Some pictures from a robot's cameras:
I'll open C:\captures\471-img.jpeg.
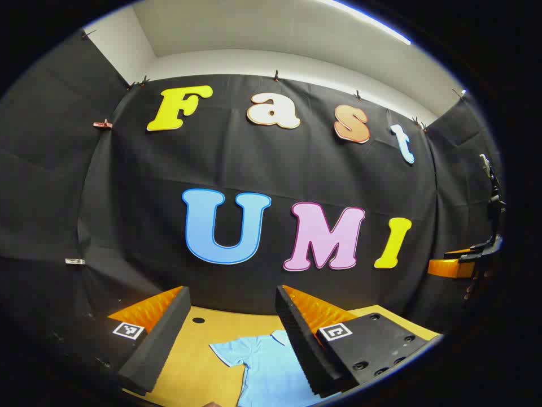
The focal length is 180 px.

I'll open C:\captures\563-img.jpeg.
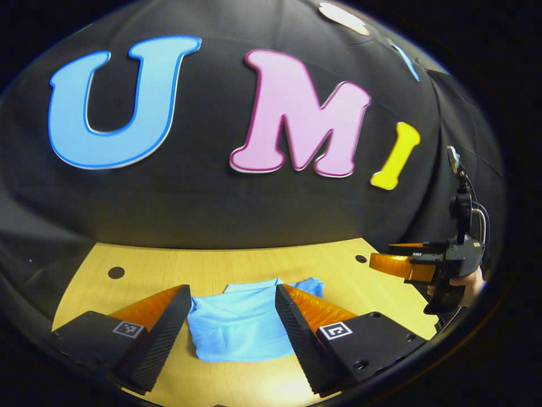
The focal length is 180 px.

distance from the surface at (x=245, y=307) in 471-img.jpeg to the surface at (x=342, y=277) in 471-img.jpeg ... 0.473 meters
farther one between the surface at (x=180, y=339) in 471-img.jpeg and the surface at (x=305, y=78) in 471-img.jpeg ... the surface at (x=305, y=78) in 471-img.jpeg
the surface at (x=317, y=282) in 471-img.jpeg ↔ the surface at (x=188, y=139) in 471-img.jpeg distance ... 0.884 meters
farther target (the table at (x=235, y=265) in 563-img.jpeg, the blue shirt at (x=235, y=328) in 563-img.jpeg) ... the table
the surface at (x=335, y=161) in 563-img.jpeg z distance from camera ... 0.436 meters
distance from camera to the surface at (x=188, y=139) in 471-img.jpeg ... 0.641 meters
